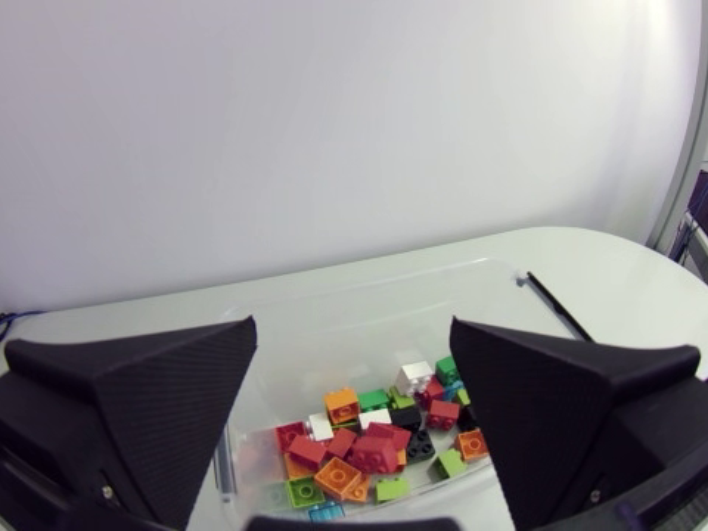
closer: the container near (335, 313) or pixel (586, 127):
container near (335, 313)
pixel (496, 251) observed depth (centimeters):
62.7
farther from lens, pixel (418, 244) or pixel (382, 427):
pixel (418, 244)
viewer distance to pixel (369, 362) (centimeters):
33.1
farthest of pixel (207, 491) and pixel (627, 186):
pixel (627, 186)
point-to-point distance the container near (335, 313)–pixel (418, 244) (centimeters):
39.1
